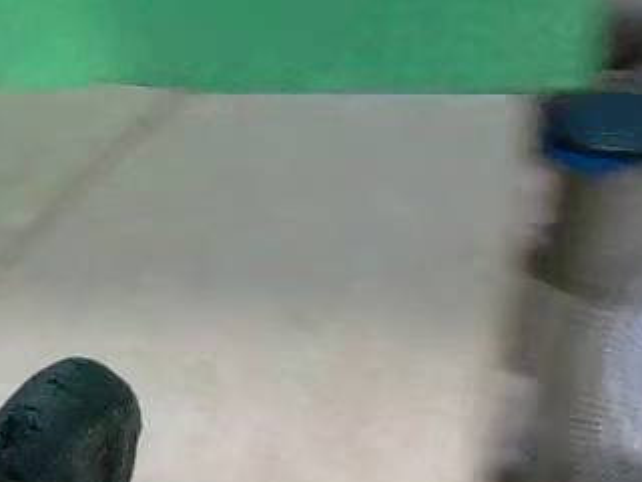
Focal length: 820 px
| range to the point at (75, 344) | 0.290 m. |
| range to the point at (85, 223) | 0.369 m. |
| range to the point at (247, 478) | 0.226 m. |
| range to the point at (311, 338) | 0.279 m. |
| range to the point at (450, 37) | 0.442 m. |
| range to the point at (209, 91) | 0.496 m. |
